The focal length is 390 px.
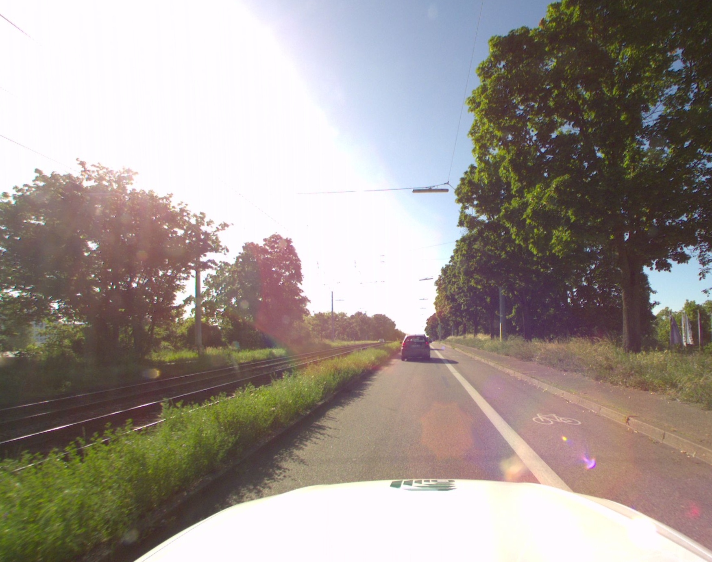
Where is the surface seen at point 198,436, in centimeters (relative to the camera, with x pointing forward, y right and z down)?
(412, -156, 156)

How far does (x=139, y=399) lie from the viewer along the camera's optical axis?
1019 centimetres

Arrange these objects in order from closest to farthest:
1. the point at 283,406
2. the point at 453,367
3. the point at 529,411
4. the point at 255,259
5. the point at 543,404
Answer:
the point at 283,406
the point at 529,411
the point at 543,404
the point at 453,367
the point at 255,259

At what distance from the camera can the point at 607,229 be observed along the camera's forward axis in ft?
31.6

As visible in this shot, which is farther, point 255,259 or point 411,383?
point 255,259

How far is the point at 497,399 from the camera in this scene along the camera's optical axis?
8376mm

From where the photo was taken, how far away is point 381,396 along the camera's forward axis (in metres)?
9.57

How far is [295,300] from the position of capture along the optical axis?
50091mm

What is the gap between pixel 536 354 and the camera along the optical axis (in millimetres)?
16116

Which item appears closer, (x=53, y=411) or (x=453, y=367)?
(x=53, y=411)

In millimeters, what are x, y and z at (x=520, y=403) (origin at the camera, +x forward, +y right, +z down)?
(7736, 3504, 2568)

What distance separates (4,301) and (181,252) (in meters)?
12.8

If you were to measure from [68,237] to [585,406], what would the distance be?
27.6 m

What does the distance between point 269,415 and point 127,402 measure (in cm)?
660

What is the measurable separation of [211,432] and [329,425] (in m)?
2.50

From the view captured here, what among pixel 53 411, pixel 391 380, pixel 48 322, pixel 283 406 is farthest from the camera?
pixel 48 322

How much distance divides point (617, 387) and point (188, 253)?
1000 inches

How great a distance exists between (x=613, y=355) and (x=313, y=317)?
209 ft

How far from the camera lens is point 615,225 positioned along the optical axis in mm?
9110

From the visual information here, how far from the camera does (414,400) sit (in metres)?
8.50

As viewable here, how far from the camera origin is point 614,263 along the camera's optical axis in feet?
37.0

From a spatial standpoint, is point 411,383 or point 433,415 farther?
point 411,383

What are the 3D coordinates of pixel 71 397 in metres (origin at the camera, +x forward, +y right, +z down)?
(11.99, -7.74, 3.27)
